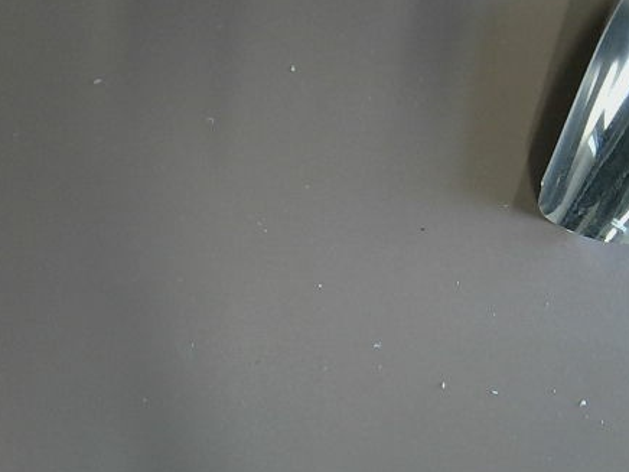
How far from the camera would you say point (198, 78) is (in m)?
0.30

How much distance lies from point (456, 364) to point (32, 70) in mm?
239

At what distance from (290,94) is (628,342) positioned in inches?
8.66

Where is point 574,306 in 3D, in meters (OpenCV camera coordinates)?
(0.135, 0.037, 0.338)

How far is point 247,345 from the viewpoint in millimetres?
325

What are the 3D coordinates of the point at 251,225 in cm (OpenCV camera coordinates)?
(-2.9, -0.5, 31.3)

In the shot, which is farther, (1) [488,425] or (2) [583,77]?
(1) [488,425]

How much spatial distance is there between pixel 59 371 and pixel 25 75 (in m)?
0.13

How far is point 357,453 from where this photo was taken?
0.34 metres

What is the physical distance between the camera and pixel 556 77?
0.31 meters

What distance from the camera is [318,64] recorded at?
0.985ft

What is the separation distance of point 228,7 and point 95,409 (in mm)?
195

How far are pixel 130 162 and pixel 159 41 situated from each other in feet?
0.18

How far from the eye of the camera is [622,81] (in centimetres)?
29.1

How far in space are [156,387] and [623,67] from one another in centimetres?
26.1

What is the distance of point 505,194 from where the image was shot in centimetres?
32.1

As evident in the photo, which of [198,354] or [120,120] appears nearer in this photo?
[120,120]

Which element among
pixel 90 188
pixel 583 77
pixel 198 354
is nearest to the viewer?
pixel 583 77

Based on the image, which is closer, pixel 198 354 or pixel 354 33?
pixel 354 33

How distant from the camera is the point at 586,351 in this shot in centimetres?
34.4

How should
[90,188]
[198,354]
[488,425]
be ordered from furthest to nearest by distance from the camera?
[488,425], [198,354], [90,188]

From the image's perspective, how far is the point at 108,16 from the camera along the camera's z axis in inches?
11.34

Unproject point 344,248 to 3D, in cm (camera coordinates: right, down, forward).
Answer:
(1.4, 0.6, 31.9)
